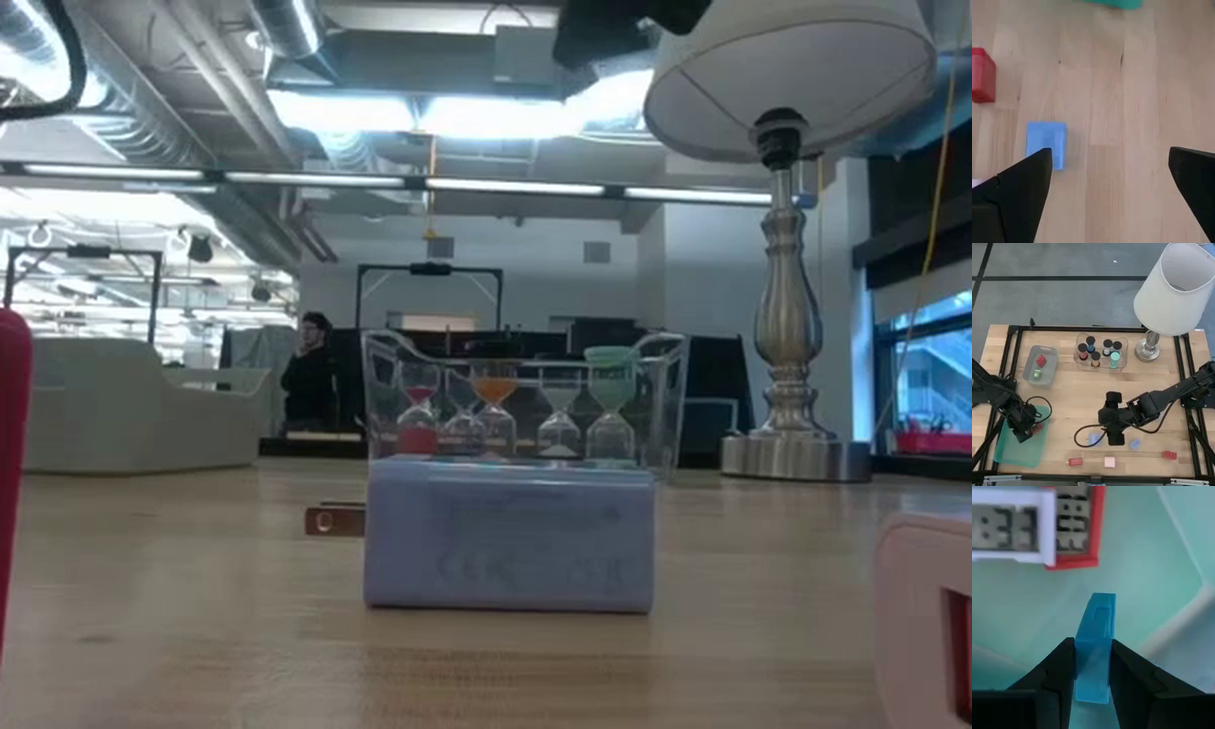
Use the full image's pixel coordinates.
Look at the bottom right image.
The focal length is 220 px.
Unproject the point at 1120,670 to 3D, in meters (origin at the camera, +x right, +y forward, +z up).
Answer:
(0.010, 0.082, -0.023)

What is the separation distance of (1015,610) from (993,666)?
0.183 ft

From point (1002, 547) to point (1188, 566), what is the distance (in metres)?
0.155

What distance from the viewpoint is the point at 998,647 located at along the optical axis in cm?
16.7

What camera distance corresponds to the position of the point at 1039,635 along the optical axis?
17.5 centimetres

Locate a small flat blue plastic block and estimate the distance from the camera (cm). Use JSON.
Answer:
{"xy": [1092, 645], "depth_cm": 8.5}

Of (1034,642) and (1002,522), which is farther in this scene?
(1034,642)

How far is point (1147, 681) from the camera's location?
0.066 meters

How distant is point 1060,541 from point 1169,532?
0.089m

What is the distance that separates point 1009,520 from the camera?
0.107 meters

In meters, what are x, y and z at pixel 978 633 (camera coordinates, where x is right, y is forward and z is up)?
(-0.085, 0.152, -0.019)

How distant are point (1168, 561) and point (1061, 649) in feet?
0.436

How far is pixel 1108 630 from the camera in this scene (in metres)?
0.095

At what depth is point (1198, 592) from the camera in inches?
8.81

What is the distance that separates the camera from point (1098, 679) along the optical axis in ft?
0.288

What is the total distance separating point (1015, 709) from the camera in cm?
3.4

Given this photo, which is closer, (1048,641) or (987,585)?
(987,585)

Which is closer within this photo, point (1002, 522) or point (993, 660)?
point (1002, 522)
